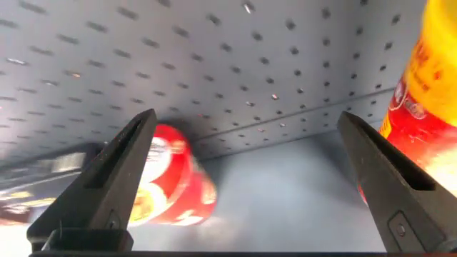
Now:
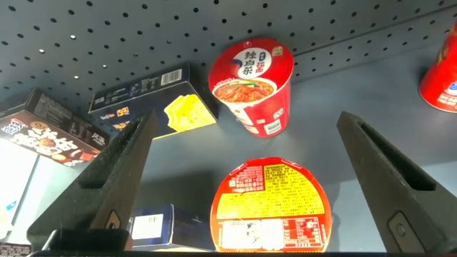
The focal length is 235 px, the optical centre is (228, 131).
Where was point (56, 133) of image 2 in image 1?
out of view
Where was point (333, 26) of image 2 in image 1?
[253, 109]
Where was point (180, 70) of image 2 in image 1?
[80, 153]
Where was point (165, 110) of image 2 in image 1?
hidden
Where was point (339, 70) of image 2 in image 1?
[276, 144]
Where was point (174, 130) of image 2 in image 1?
hidden
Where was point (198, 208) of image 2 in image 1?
out of view
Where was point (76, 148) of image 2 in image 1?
out of view
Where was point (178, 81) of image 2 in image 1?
[74, 169]
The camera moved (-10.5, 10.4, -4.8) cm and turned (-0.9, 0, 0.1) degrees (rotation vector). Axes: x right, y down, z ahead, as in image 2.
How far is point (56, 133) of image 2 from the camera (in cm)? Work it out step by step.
Same point in image 1: out of view, so can't triangulate
Depth ≈ 35.8 cm
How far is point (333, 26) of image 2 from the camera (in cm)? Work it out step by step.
Same point in image 1: (253, 109)
Lens distortion: small
Corrected for the turn = (253, 109) rotated by (0.9, 0, -0.1) degrees = (253, 105)
Disparity in x = 253 - 333 = -80 px
Pixels from centre = 253 - 228 = 25 px
Depth = (focal length · move right - pixels from centre · move ahead) / disparity = (235 · (-10.5) - 25 · (-4.8)) / (-80) = (-2467.5 - (-120)) / (-80) = -2347.5 / (-80) = 29.3 cm
